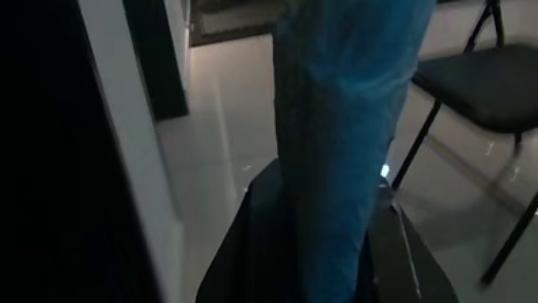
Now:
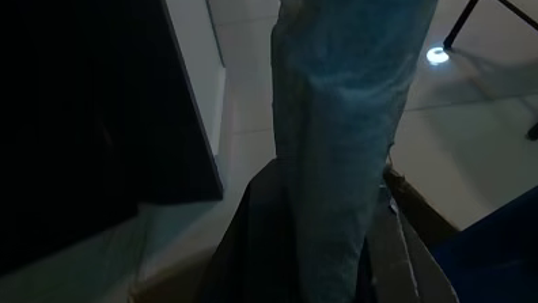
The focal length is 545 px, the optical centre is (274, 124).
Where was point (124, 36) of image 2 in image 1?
[87, 213]
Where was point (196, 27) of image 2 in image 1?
[155, 191]
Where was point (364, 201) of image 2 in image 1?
on the gripper
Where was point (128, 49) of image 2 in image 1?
[91, 226]
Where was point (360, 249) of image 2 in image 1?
on the gripper
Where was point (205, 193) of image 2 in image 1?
out of view
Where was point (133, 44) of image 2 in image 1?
[96, 220]
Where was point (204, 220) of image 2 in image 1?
out of view
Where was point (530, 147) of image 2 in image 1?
[484, 295]
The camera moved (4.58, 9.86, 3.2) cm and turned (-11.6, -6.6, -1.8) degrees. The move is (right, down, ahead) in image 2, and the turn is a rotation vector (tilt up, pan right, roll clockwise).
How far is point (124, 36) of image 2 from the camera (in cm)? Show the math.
Match in image 1: (87, 213)
Lens distortion: small
Corrected for the turn = (87, 213) rotated by (11.6, 6.6, 1.8) degrees = (156, 96)
Disparity in y = 96 - 36 = 60 px
Pixels from centre = 96 - 124 = -28 px
Depth = (focal length × move down - pixels from centre × move ahead) / disparity = (545 × 9.86 - (-28) × 3.2) / 60 = (5373.7 - (-89.6)) / 60 = 5463.3 / 60 = 91.1 cm
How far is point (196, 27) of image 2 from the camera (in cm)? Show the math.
Match in image 1: (155, 191)
Lens distortion: small
Corrected for the turn = (155, 191) rotated by (11.6, 6.6, 1.8) degrees = (220, 77)
Disparity in y = 77 - 27 = 50 px
Pixels from centre = 77 - 124 = -47 px
Depth = (focal length × move down - pixels from centre × move ahead) / disparity = (545 × 9.86 - (-47) × 3.2) / 50 = (5373.7 - (-150.4)) / 50 = 5524.1 / 50 = 110.5 cm
